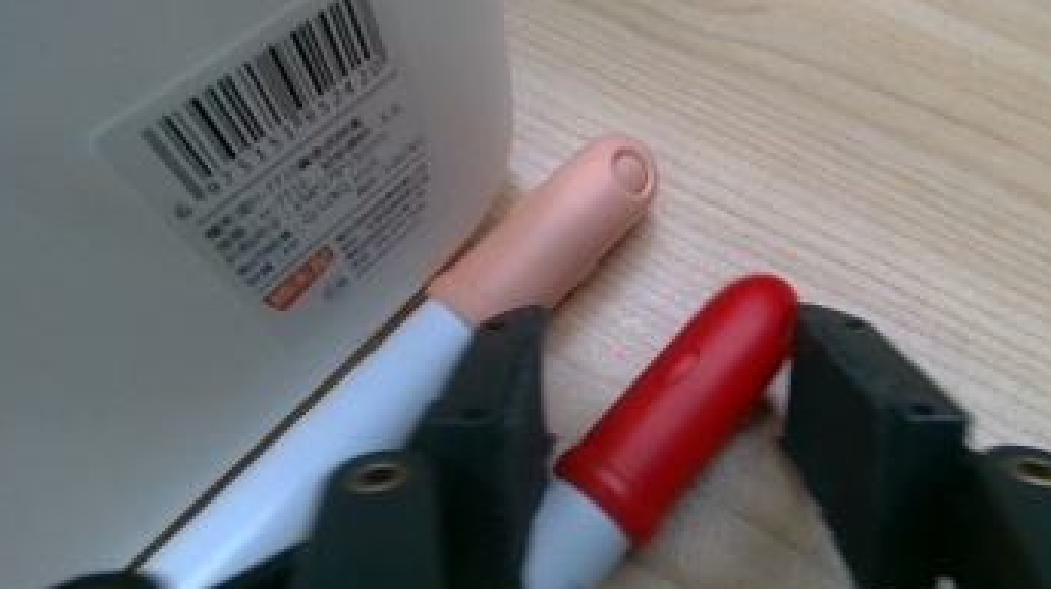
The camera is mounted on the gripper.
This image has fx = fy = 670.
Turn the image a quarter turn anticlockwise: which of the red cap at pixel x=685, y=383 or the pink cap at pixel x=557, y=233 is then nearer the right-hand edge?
the red cap
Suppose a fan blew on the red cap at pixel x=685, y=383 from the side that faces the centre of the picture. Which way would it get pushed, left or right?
right
